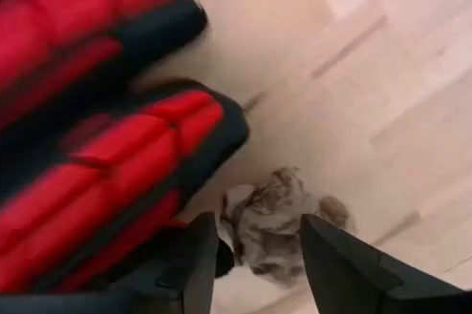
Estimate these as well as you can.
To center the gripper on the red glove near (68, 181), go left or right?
That's left.
